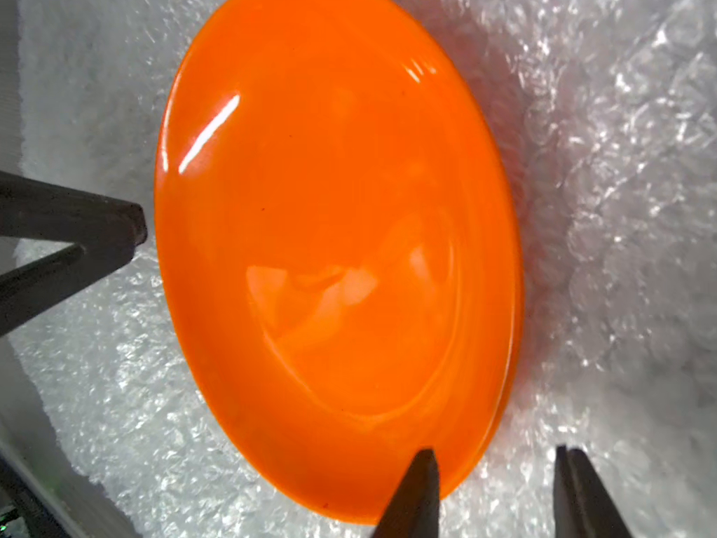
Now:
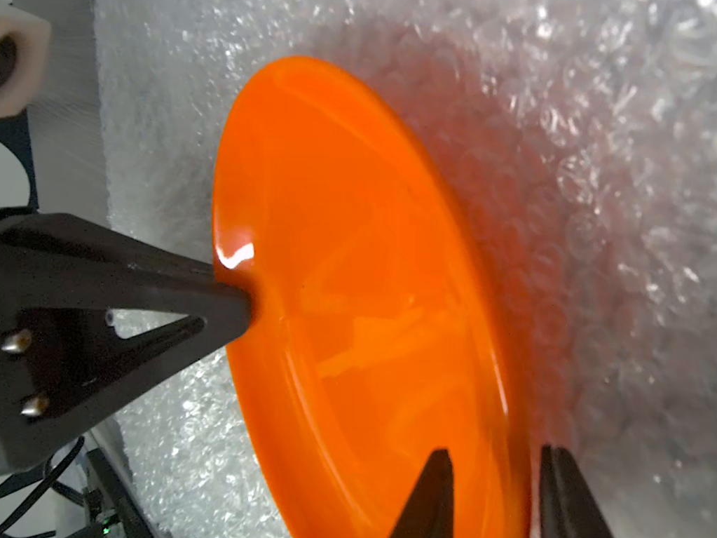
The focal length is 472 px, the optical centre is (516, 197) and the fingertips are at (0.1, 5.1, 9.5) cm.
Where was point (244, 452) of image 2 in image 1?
[186, 389]
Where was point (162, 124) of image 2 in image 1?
[98, 57]
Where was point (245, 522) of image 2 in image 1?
[188, 458]
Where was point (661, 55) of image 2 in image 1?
out of view
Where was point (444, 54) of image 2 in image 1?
out of view
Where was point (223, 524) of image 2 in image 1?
[164, 463]
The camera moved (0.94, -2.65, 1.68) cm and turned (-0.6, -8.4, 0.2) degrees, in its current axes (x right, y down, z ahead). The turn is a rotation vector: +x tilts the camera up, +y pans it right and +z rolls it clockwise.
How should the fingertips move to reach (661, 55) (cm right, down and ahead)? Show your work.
In image 1: out of view, so can't triangulate
Depth by eye ≈ 8.3 cm
Right of the camera ≈ 2.6 cm
Down from the camera ≈ -2.3 cm
From the fingertips = (right, down, depth) − fingertips = (2.6, -2.3, 8.3) − (0.1, 5.1, 9.5) = (2.5, -7.4, -1.2) cm
Between the fingers? no
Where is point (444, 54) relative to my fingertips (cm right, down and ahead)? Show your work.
In image 1: out of view, so can't triangulate
Depth by eye ≈ 11.6 cm
Right of the camera ≈ -1.8 cm
Down from the camera ≈ -3.3 cm
From the fingertips = (right, down, depth) − fingertips = (-1.8, -3.3, 11.6) − (0.1, 5.1, 9.5) = (-1.9, -8.4, 2.1) cm
Between the fingers? no
